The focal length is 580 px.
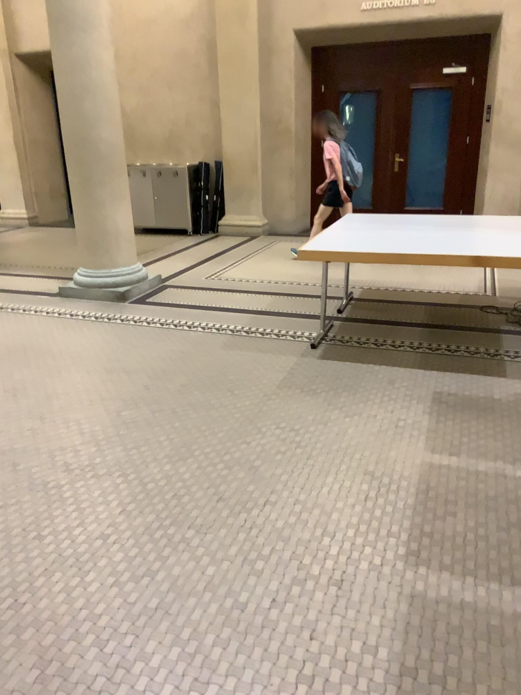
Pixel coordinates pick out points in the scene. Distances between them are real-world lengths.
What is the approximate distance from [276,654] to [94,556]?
0.79 meters

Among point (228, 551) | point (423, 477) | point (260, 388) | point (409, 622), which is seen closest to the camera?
point (409, 622)

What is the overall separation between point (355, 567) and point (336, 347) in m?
2.18

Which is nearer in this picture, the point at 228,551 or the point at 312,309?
the point at 228,551

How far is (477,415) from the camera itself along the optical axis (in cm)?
308

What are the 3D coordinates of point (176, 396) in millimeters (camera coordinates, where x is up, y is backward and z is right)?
(-335, -3416, -492)

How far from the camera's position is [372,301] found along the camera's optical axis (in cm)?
491

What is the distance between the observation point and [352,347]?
13.3ft

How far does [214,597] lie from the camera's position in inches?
75.8

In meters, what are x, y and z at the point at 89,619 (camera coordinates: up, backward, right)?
(-0.90, -1.85, -0.55)

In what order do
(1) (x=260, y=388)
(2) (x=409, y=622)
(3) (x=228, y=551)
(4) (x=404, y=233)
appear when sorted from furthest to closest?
(4) (x=404, y=233) > (1) (x=260, y=388) > (3) (x=228, y=551) > (2) (x=409, y=622)

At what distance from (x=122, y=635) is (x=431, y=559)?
109 centimetres

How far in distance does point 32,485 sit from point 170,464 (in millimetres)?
617

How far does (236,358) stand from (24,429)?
57.1 inches

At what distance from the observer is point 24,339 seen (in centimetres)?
441

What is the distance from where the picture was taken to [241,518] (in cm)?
231

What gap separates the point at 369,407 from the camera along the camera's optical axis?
3.22 metres

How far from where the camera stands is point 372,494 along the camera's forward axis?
8.03 ft

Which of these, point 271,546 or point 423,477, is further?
point 423,477

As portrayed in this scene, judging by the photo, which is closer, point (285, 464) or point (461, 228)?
point (285, 464)

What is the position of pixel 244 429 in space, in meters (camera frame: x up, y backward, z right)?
(-0.47, -3.03, -0.08)

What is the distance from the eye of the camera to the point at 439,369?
3.67 meters

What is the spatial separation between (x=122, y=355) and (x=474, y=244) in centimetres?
250
